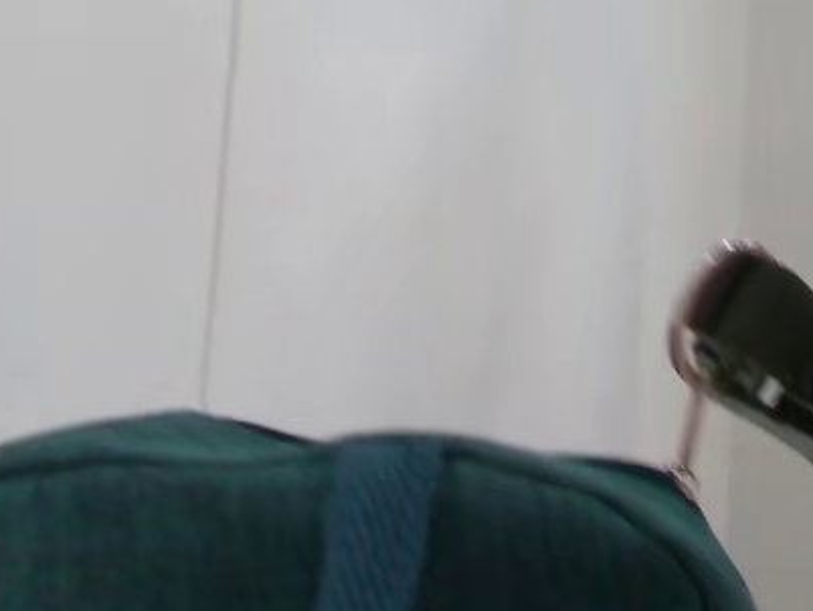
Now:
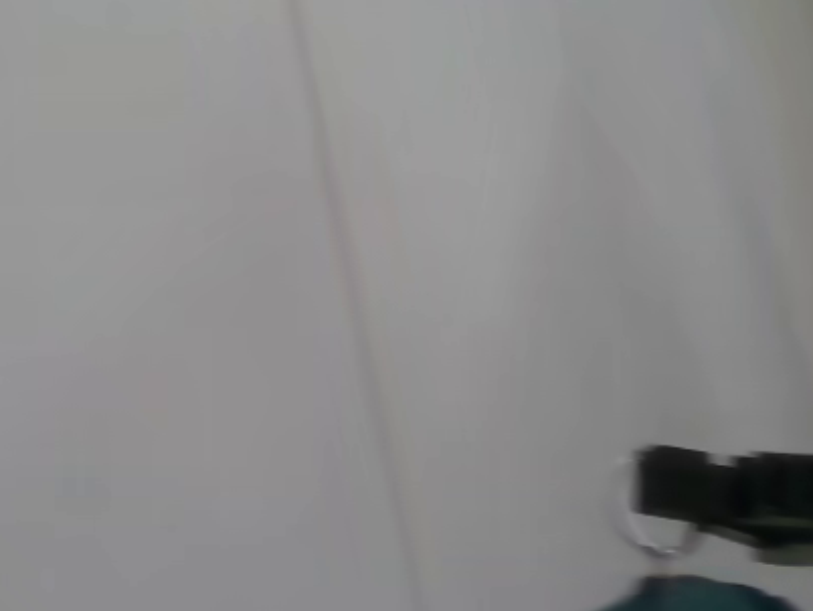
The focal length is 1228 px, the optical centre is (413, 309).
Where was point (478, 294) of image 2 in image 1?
[343, 166]
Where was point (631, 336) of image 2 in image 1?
[480, 259]
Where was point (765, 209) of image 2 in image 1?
[641, 184]
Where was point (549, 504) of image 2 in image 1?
[351, 389]
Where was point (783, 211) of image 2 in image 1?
[657, 192]
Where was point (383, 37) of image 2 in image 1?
out of view
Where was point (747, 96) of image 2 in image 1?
[657, 71]
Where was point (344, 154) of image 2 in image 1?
out of view
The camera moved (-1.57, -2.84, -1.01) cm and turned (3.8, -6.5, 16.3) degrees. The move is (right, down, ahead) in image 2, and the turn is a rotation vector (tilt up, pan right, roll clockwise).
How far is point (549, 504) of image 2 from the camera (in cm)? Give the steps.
Match in image 1: (351, 389)
Lens distortion: small
Corrected for the turn = (351, 389) rotated by (-3.8, 6.5, -16.3) degrees = (525, 465)
Parallax in y = 465 - 504 = -39 px
Pixels from centre = 465 - 309 = 156 px
Depth = (focal length × move down - pixels from centre × move ahead) / parallax = (1228 × (-2.84) - 156 × (-1.01)) / (-39) = (-3487.52 - (-157.56)) / (-39) = -3329.96 / (-39) = 85.4 cm
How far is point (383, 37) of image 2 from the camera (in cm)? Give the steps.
Match in image 1: out of view, so can't triangulate
Depth ≈ 83.9 cm
